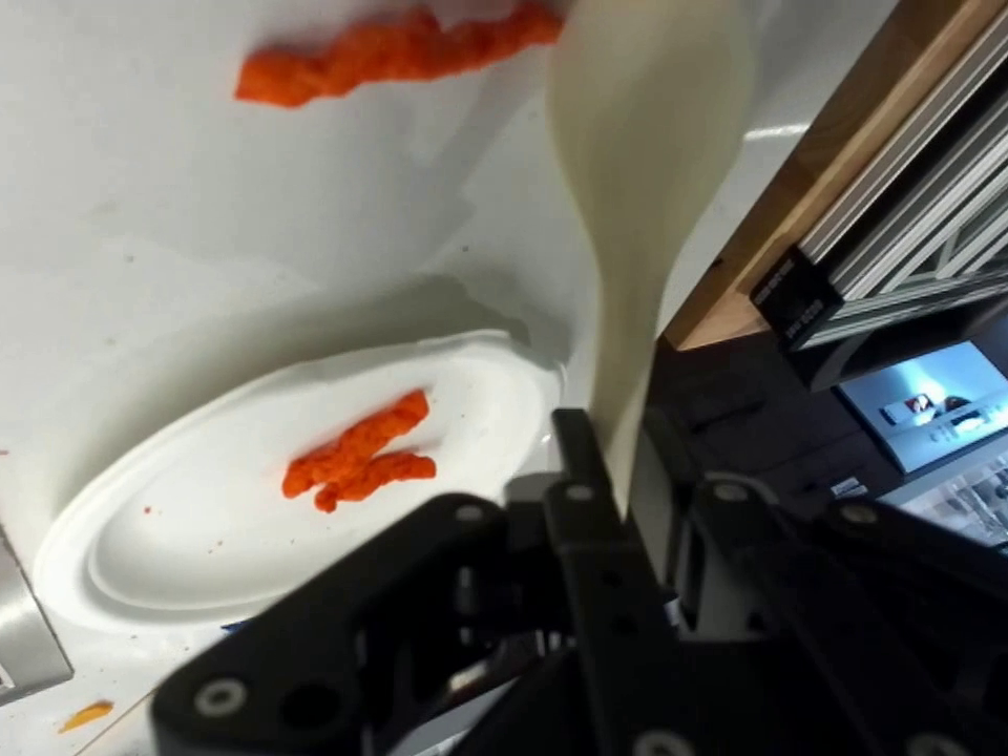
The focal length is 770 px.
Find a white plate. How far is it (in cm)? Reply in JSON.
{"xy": [183, 544], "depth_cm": 22.3}
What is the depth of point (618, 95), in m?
0.137
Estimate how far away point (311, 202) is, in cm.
13.9
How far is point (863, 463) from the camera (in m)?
1.708
